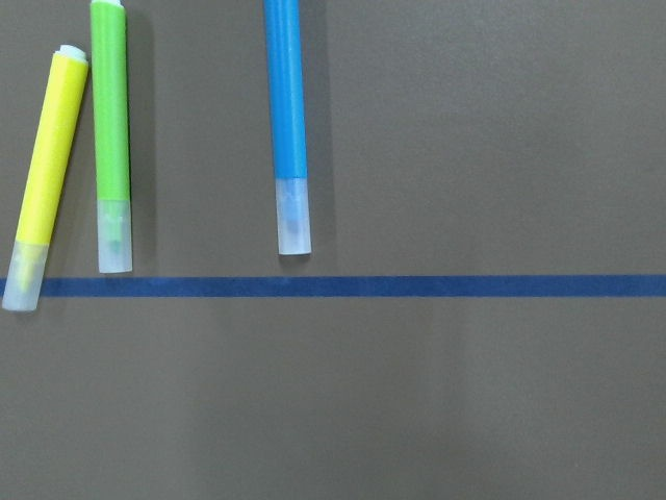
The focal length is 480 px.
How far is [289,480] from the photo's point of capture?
0.243 meters

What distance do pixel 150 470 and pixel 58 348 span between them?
80mm

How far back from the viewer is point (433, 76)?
0.732ft

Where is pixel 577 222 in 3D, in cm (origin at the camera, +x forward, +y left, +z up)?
(21.9, -11.1, 1.2)

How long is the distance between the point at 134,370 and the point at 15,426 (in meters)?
0.078

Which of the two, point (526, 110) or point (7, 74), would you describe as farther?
point (7, 74)

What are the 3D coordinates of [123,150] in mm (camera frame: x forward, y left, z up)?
(235, 103, 48)

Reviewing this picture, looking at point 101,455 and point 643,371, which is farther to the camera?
point 101,455

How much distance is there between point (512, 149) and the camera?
221mm

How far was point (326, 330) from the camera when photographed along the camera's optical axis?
0.236 meters

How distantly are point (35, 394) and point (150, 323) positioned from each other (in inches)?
3.05

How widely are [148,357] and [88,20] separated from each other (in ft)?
0.571

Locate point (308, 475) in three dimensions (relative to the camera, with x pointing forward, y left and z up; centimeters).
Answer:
(24.1, 1.2, -11.4)

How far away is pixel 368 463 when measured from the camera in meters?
0.237

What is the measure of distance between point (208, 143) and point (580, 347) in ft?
0.663

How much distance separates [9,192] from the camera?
0.252 m

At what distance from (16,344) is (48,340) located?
1.9 centimetres

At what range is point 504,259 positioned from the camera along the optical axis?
22.4 cm

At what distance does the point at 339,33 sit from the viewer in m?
0.227

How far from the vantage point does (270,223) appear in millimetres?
236

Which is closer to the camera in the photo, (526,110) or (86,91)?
(526,110)
